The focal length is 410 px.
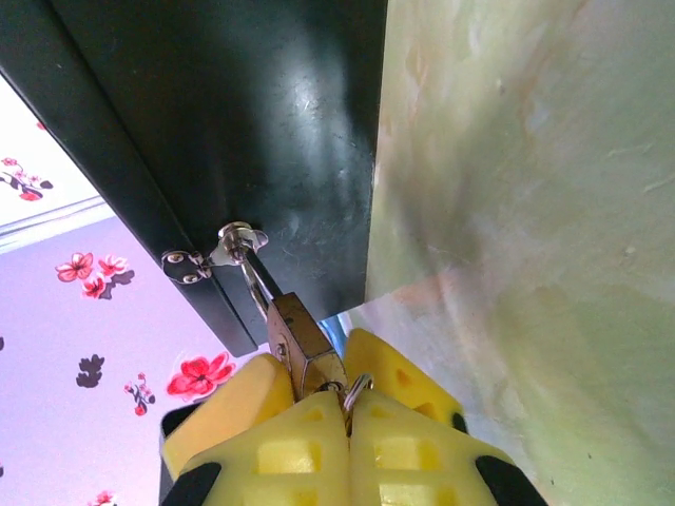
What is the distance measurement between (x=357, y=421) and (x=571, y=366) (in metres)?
0.045

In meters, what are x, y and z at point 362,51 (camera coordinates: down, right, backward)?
(-0.053, 0.006, -0.108)

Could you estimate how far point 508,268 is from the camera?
9.2 cm

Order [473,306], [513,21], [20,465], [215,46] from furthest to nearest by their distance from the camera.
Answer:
[20,465] → [473,306] → [215,46] → [513,21]

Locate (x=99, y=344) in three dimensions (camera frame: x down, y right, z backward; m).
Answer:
(0.160, -0.424, -0.718)

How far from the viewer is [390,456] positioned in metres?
0.072

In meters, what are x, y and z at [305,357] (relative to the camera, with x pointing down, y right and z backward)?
(0.025, -0.008, -0.098)

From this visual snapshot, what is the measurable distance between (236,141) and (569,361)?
0.097 m

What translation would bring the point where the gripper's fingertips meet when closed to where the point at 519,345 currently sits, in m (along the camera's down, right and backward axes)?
(-0.014, 0.042, -0.006)

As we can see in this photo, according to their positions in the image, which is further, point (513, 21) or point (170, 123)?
point (170, 123)

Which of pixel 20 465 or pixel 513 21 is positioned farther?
pixel 20 465

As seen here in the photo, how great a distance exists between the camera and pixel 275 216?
147 millimetres

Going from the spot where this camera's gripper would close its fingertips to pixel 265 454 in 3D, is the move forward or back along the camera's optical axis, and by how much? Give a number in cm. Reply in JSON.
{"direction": "back", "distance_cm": 2.2}

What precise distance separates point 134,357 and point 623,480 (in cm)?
76.9

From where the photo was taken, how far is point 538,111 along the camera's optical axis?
0.221ft

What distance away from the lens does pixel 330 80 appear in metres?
0.111

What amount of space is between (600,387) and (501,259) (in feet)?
0.104

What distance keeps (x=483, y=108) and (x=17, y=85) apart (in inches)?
3.62

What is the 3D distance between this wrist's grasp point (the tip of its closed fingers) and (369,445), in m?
0.025

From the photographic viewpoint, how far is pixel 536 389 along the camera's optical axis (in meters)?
0.099

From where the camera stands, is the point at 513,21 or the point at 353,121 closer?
the point at 513,21

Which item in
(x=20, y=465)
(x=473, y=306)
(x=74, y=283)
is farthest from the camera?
(x=74, y=283)

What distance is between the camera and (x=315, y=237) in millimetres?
172

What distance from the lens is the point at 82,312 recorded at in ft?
2.415

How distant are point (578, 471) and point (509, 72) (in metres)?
0.089

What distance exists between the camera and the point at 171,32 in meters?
0.084

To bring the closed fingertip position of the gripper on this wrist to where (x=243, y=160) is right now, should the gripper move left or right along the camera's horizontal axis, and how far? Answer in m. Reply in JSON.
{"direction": "left", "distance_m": 0.030}
